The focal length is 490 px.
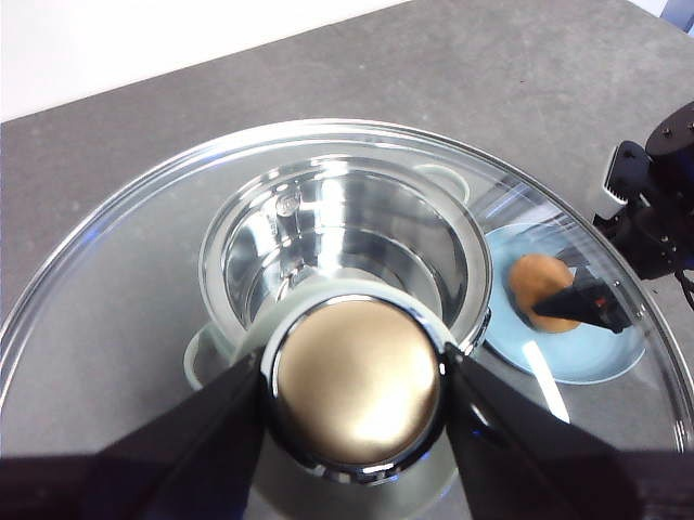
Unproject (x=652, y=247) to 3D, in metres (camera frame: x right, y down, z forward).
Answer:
(0.225, -0.010, 0.375)

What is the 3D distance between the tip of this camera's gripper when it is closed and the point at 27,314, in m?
0.11

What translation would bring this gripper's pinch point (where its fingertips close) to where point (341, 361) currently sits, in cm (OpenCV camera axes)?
(-0.3, -0.5, -2.5)

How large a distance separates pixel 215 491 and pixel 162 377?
435 millimetres

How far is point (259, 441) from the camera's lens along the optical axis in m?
0.11

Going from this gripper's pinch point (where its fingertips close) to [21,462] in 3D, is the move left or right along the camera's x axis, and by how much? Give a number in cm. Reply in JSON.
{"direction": "left", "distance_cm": 3.7}

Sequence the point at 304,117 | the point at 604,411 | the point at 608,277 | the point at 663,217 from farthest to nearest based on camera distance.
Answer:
the point at 304,117, the point at 604,411, the point at 663,217, the point at 608,277

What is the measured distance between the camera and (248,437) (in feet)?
0.35

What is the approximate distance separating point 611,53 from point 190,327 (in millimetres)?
811

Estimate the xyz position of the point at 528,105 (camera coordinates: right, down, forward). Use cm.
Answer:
(26.4, -23.7, 75.4)

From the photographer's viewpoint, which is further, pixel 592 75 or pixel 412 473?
pixel 592 75

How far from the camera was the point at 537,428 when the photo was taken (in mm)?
86

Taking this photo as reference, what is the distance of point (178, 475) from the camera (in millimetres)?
75

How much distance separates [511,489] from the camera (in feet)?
0.28

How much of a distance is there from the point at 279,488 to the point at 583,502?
0.07 meters

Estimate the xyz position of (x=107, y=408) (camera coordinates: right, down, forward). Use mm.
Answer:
(-232, 140, 465)

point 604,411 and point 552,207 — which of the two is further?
point 604,411

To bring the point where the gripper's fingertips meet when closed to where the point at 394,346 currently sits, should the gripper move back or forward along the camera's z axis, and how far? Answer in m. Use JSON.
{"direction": "back", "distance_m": 0.023}

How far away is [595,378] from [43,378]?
1.763 feet

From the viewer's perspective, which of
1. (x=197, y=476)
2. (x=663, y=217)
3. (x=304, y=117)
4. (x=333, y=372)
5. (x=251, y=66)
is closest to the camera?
(x=197, y=476)

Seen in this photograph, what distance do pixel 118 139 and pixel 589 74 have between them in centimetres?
73.0

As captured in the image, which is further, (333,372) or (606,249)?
(606,249)

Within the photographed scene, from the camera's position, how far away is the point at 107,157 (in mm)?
654

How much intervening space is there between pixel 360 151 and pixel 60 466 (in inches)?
6.56

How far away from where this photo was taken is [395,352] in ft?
0.36

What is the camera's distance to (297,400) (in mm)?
105

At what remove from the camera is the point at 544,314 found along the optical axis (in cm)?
48.5
